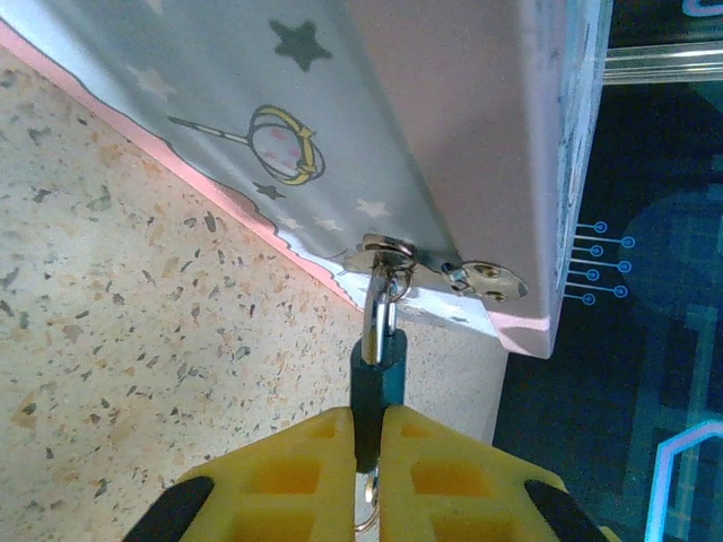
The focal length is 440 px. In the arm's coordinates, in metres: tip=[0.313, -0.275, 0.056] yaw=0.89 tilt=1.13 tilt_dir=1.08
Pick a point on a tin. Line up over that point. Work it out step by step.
Tin: pixel (452, 113)
Where the gripper would land: (209, 381)
Offset right in the picture ≈ -0.026 m, after correcting for the viewing angle (in raw pixels, the point is right of the landing spot)
Offset up in the picture ≈ 0.062 m
Picture right, in the arm's axes = (cos(yaw), sin(yaw)) = (cos(0.89), sin(0.89)) = (0.629, 0.777)
Picture up, in the arm's axes = (-sin(yaw), cos(yaw)) = (-0.777, 0.629)
Move = offset right × picture right + offset up × picture up = -0.026 × (0.629, 0.777) + 0.062 × (-0.777, 0.629) = (-0.065, 0.019) m
New position = tip + move = (0.313, -0.275) + (-0.065, 0.019) = (0.248, -0.256) m
Length of the move = √((-0.065)² + 0.019²) = 0.068 m
Already lined up (within 0.02 m)? 0.068 ≥ 0.02, so no
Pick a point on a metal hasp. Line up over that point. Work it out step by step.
Metal hasp: pixel (389, 252)
Where the gripper would land: (209, 381)
Offset right in the picture ≈ 0.005 m
Offset up in the picture ≈ 0.039 m
Picture right, in the arm's axes = (cos(yaw), sin(yaw)) = (cos(0.89), sin(0.89)) = (0.629, 0.777)
Picture up, in the arm's axes = (-sin(yaw), cos(yaw)) = (-0.777, 0.629)
Move = offset right × picture right + offset up × picture up = 0.005 × (0.629, 0.777) + 0.039 × (-0.777, 0.629) = (-0.027, 0.028) m
New position = tip + move = (0.313, -0.275) + (-0.027, 0.028) = (0.286, -0.247) m
Length of the move = √((-0.027)² + 0.028²) = 0.039 m
Already lined up (within 0.02 m)? 0.039 ≥ 0.02, so no
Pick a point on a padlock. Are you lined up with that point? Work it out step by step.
Padlock: pixel (376, 367)
Where the gripper would land: (209, 381)
Offset right in the picture ≈ 0.000 m
Offset up in the picture ≈ 0.016 m
Picture right, in the arm's axes = (cos(yaw), sin(yaw)) = (cos(0.89), sin(0.89)) = (0.629, 0.777)
Picture up, in the arm's axes = (-sin(yaw), cos(yaw)) = (-0.777, 0.629)
Move = offset right × picture right + offset up × picture up = 0.000 × (0.629, 0.777) + 0.016 × (-0.777, 0.629) = (-0.012, 0.010) m
New position = tip + move = (0.313, -0.275) + (-0.012, 0.010) = (0.301, -0.265) m
Length of the move = √((-0.012)² + 0.010²) = 0.016 m
Lined up (within 0.02 m)? 0.016 < 0.02, so yes
